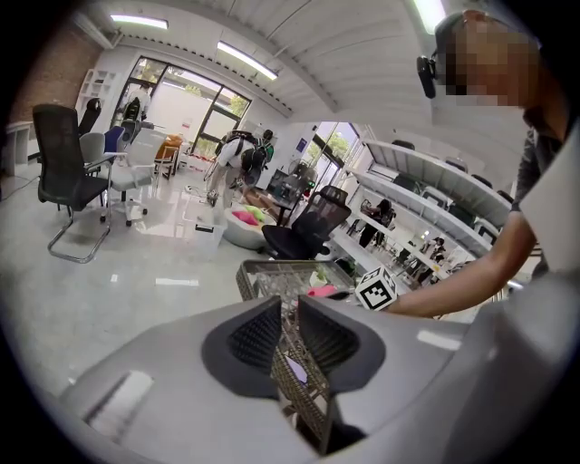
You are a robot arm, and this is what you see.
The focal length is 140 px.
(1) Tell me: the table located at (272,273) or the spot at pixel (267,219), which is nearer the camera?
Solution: table located at (272,273)
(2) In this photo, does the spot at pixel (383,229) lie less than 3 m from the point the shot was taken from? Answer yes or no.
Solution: Yes
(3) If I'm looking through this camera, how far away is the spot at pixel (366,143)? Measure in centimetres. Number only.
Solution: 143.2
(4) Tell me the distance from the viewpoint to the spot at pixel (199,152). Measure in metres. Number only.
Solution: 3.187
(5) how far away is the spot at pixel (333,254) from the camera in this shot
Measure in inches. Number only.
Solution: 71.3
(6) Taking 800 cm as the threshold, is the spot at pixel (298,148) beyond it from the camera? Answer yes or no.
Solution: No
